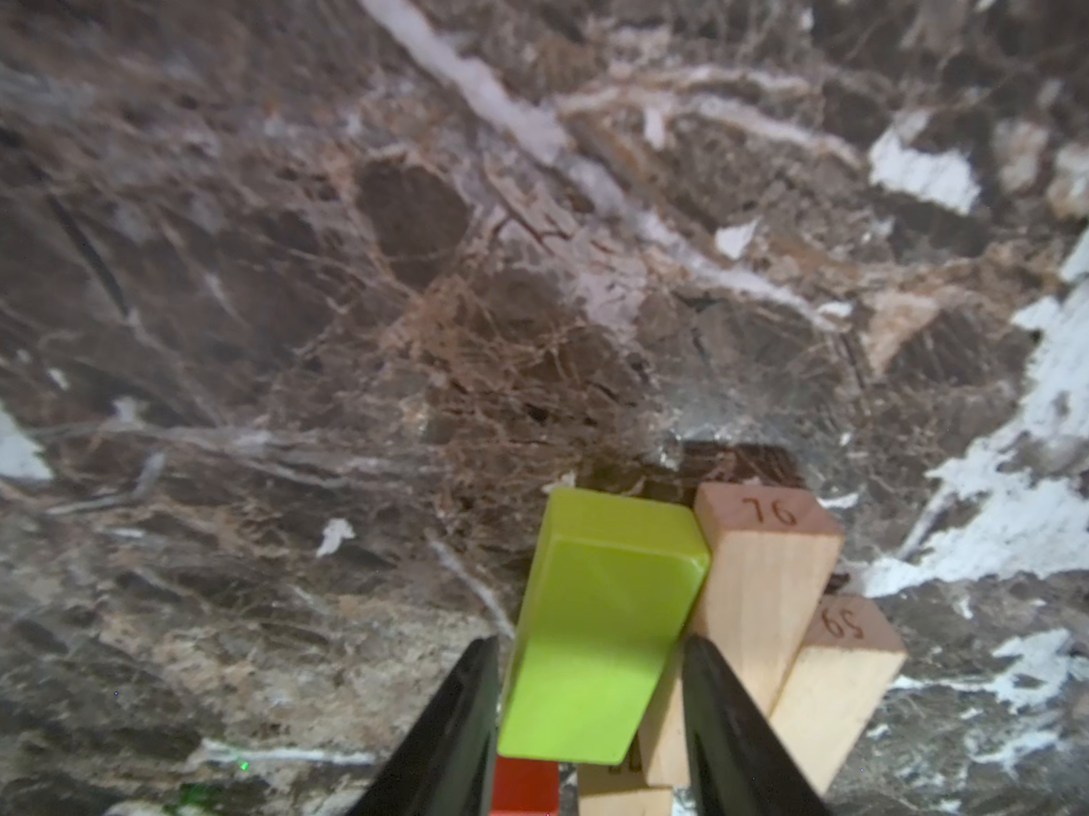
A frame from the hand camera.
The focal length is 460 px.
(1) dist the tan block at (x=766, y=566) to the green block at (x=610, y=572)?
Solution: 30 mm.
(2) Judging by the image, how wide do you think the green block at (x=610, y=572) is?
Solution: 30 mm.
